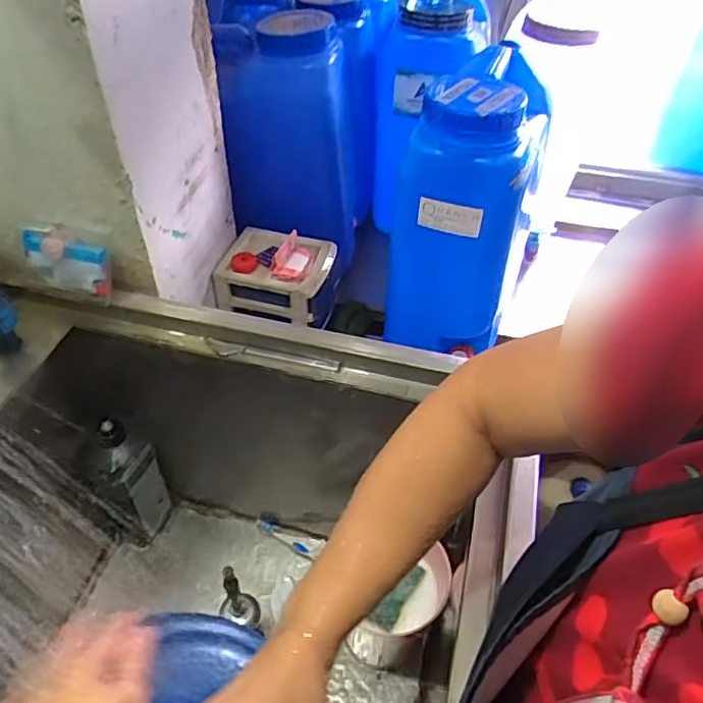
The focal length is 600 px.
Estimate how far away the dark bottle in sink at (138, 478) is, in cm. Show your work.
Edge pixels: (102, 419), (164, 524)
Physical span ≈ 17.5 cm
Span in the image = √((164 − 102)² + (524 − 419)²) = 122 px
Distance = focal length × physical span / span in the image = 600 × 17.5 / 122 = 86.1 cm
